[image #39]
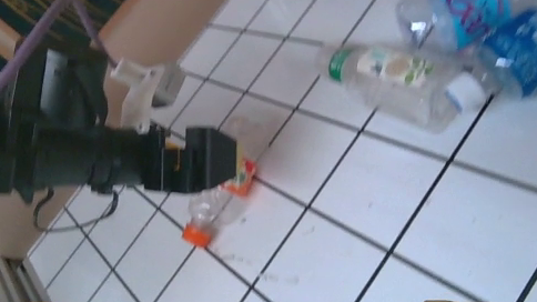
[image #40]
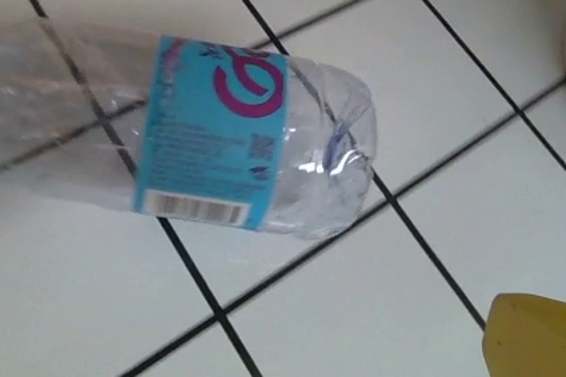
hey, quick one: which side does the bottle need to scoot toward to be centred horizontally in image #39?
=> left
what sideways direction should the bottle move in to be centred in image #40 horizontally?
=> right
